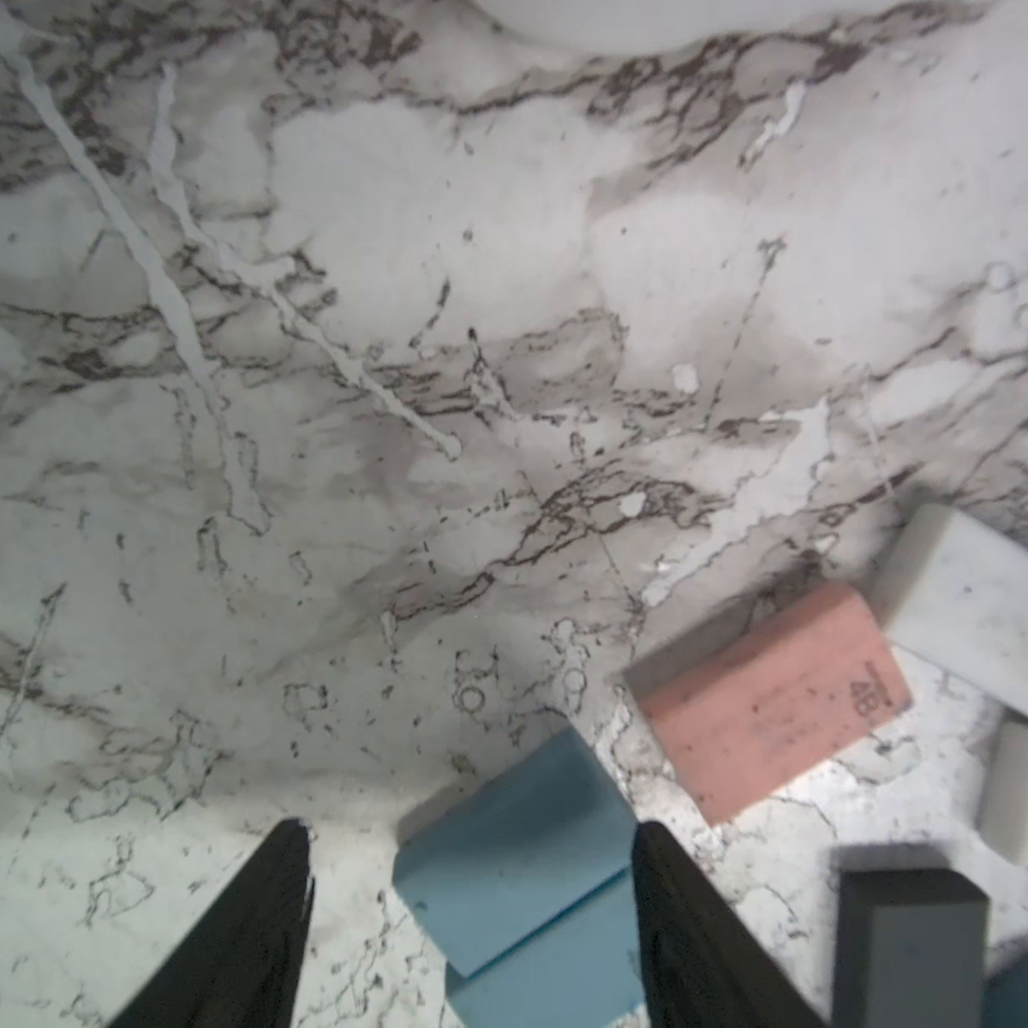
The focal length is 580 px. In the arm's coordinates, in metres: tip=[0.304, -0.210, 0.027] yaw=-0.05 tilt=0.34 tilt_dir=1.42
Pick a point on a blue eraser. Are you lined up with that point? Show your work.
Blue eraser: at (511, 854)
Going straight down, the gripper lands at: (457, 791)
Gap right in the picture ≈ 0.009 m
Gap up in the picture ≈ -0.009 m
Picture right, in the arm's axes = (cos(yaw), sin(yaw)) = (cos(-0.05), sin(-0.05)) = (0.999, -0.050)
Picture up, in the arm's axes = (-sin(yaw), cos(yaw)) = (0.050, 0.999)
Move = gap right * picture right + gap up * picture up = 0.009 * (0.999, -0.050) + (-0.009) * (0.050, 0.999) = (0.009, -0.009) m
Target = tip + move = (0.304, -0.210) + (0.009, -0.009) = (0.313, -0.219) m
Distance to move = sqrt(0.009^2 + (-0.009)^2) = 0.013 m
Lined up (within 0.02 m)? 0.013 < 0.02, so yes
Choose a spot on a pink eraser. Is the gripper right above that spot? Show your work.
Pink eraser: at (769, 696)
Going straight down, the gripper lands at: (457, 791)
Gap right in the picture ≈ 0.056 m
Gap up in the picture ≈ 0.020 m
Picture right, in the arm's axes = (cos(yaw), sin(yaw)) = (cos(-0.05), sin(-0.05)) = (0.999, -0.050)
Picture up, in the arm's axes = (-sin(yaw), cos(yaw)) = (0.050, 0.999)
Move = gap right * picture right + gap up * picture up = 0.056 * (0.999, -0.050) + 0.020 * (0.050, 0.999) = (0.057, 0.017) m
Target = tip + move = (0.304, -0.210) + (0.057, 0.017) = (0.361, -0.193) m
Distance to move = sqrt(0.057^2 + 0.017^2) = 0.059 m
Lined up (within 0.02 m)? 0.059 >= 0.02, so no
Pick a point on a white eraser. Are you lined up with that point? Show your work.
White eraser: at (1009, 614)
Going straight down, the gripper lands at: (457, 791)
Gap right in the picture ≈ 0.096 m
Gap up in the picture ≈ 0.034 m
Picture right, in the arm's axes = (cos(yaw), sin(yaw)) = (cos(-0.05), sin(-0.05)) = (0.999, -0.050)
Picture up, in the arm's axes = (-sin(yaw), cos(yaw)) = (0.050, 0.999)
Move = gap right * picture right + gap up * picture up = 0.096 * (0.999, -0.050) + 0.034 * (0.050, 0.999) = (0.098, 0.029) m
Target = tip + move = (0.304, -0.210) + (0.098, 0.029) = (0.402, -0.181) m
Distance to move = sqrt(0.098^2 + 0.029^2) = 0.102 m
Lined up (within 0.02 m)? 0.102 >= 0.02, so no
